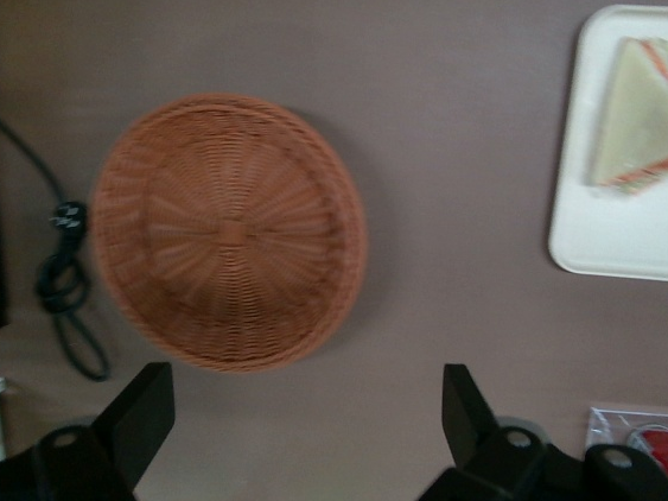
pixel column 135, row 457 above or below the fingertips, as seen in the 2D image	below
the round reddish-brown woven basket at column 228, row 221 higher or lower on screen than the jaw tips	higher
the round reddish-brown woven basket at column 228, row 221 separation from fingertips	14.7 inches
